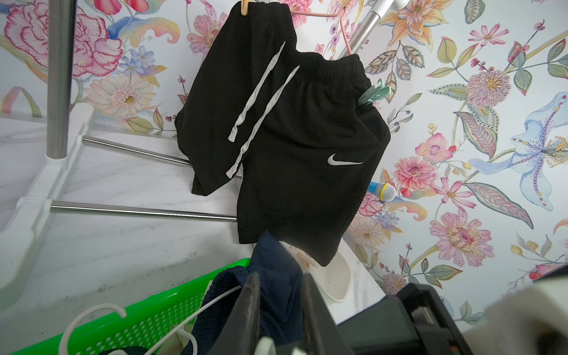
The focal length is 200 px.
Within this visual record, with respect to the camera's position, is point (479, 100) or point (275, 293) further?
point (479, 100)

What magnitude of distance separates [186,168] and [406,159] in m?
0.71

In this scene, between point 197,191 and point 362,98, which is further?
point 197,191

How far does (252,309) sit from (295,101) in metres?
0.35

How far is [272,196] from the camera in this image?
0.45 meters

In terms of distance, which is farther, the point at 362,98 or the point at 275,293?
the point at 362,98

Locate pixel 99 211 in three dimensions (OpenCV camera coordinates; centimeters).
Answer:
(-29.8, 6.0, 32.7)

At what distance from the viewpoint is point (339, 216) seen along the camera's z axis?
406mm

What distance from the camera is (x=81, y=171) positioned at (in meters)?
0.38

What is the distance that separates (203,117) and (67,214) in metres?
0.29

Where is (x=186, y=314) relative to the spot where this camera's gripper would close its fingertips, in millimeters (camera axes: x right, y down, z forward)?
(-132, 134, 182)

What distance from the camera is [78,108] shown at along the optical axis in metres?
0.43

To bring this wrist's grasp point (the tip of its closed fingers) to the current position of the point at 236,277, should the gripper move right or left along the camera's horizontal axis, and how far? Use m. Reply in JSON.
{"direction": "left", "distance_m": 0.053}

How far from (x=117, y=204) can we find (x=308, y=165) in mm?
373

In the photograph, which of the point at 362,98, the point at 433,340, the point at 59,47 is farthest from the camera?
the point at 362,98

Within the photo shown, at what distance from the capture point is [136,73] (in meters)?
0.48

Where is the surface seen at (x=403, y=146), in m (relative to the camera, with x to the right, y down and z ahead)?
(0.434, -0.089, 0.704)

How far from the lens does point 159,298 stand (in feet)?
0.77

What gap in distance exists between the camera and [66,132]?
0.30 m

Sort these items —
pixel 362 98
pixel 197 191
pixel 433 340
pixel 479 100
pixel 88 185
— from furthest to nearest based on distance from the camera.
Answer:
pixel 479 100 > pixel 197 191 > pixel 88 185 > pixel 362 98 > pixel 433 340

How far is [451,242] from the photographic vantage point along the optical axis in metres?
0.62

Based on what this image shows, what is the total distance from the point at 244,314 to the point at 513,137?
0.81 m

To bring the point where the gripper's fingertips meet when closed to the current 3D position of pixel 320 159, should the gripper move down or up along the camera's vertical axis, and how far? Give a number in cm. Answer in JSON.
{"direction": "up", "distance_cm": 7.5}

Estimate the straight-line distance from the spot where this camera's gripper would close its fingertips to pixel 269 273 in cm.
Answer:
21.0

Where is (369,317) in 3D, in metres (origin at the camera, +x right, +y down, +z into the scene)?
(0.046, 0.071, 0.104)

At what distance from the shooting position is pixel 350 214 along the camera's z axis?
39.6 centimetres

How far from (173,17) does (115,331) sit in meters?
0.55
